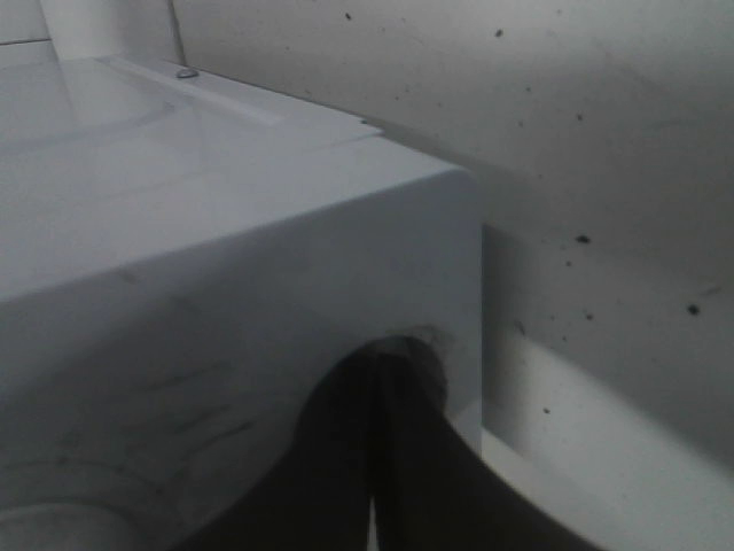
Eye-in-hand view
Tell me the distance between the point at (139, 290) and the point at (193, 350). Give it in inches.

0.5 in.

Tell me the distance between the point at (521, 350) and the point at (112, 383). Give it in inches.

3.7 in.

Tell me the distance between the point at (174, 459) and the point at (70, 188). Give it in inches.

2.1 in.

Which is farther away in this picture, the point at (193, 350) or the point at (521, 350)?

The point at (521, 350).

